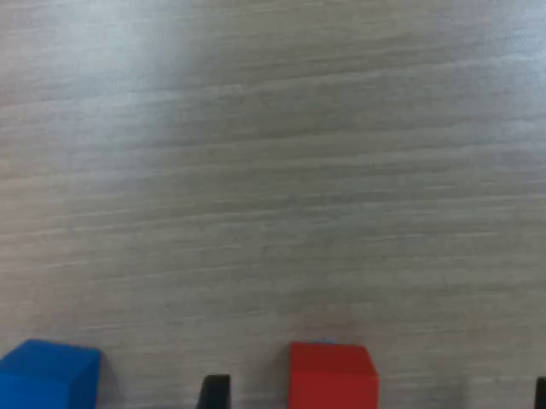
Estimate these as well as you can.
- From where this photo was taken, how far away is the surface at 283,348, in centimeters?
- I'd estimate 17.6 centimeters.
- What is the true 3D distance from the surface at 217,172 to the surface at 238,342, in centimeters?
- About 5.8 centimeters, straight-line.
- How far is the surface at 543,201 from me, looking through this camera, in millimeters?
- It's about 169 millimeters away.
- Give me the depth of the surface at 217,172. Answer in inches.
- That's 6.8 inches.
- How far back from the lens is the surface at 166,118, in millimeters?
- Its depth is about 171 millimeters.
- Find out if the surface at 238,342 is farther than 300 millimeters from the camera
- no
